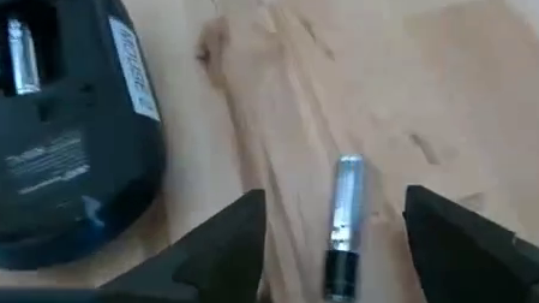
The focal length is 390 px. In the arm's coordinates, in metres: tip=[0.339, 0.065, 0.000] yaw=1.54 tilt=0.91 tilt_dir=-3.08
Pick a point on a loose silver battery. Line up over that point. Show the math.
Loose silver battery: pixel (343, 229)
Going straight down, the gripper lands at: (342, 222)
Offset right in the image ≈ 0.000 m
Offset up in the image ≈ -0.002 m
Image right, in the arm's axes = (cos(yaw), sin(yaw)) = (cos(1.54), sin(1.54)) = (0.031, 1.000)
Image up, in the arm's axes = (-sin(yaw), cos(yaw)) = (-1.000, 0.031)
Move = offset right × image right + offset up × image up = 0.000 × (0.031, 1.000) + (-0.002) × (-1.000, 0.031) = (0.002, 0.000) m
Goal = tip + move = (0.339, 0.065) + (0.002, 0.000) = (0.341, 0.065) m
Length of the move = √(0.002² + 0.000²) = 0.002 m
Lined up to begin with (within 0.02 m)? 0.002 < 0.02, so yes
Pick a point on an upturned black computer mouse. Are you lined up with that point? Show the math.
Upturned black computer mouse: pixel (48, 114)
Going straight down, the gripper lands at: (342, 222)
Offset right in the image ≈ -0.089 m
Offset up in the image ≈ 0.027 m
Image right, in the arm's axes = (cos(yaw), sin(yaw)) = (cos(1.54), sin(1.54)) = (0.031, 1.000)
Image up, in the arm's axes = (-sin(yaw), cos(yaw)) = (-1.000, 0.031)
Move = offset right × image right + offset up × image up = -0.089 × (0.031, 1.000) + 0.027 × (-1.000, 0.031) = (-0.030, -0.088) m
Goal = tip + move = (0.339, 0.065) + (-0.030, -0.088) = (0.309, -0.023) m
Length of the move = √((-0.030)² + (-0.088)²) = 0.093 m
Lined up (within 0.02 m)? 0.093 ≥ 0.02, so no
